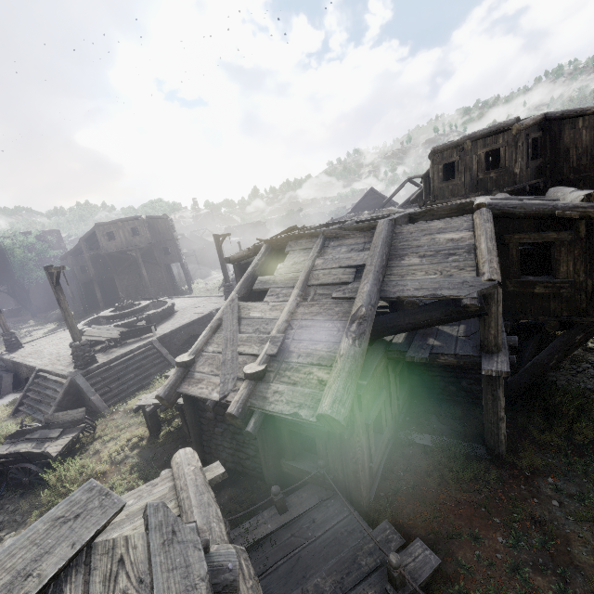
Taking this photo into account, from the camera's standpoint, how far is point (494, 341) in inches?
252

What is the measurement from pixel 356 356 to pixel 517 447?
5122 mm

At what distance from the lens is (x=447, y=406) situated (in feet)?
29.6

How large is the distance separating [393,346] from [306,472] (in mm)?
3679

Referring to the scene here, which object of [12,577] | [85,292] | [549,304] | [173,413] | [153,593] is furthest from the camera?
[85,292]

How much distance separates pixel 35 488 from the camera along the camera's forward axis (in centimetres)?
892

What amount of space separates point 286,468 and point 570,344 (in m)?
7.83

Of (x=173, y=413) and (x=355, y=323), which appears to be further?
(x=173, y=413)

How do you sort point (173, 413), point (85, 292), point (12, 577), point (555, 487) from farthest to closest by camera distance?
point (85, 292) > point (173, 413) > point (555, 487) > point (12, 577)

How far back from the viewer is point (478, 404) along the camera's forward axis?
9.02m

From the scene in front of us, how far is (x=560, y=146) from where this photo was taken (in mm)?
14188

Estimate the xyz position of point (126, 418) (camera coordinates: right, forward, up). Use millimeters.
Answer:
(-6783, 11828, -4824)

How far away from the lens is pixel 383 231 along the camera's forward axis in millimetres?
8289

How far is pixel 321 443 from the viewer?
6.44m

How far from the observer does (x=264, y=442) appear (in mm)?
7051

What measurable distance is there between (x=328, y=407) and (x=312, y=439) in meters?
4.30

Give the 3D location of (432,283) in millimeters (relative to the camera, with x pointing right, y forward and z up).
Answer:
(3044, 6648, 301)

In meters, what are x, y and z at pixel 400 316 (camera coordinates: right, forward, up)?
(2.50, 7.18, -0.46)

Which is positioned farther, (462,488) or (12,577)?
(462,488)

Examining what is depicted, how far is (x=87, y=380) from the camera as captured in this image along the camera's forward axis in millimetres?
13039

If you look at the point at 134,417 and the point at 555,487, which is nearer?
the point at 555,487

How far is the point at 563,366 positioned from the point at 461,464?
6.18 meters

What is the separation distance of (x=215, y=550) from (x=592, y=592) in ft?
20.1
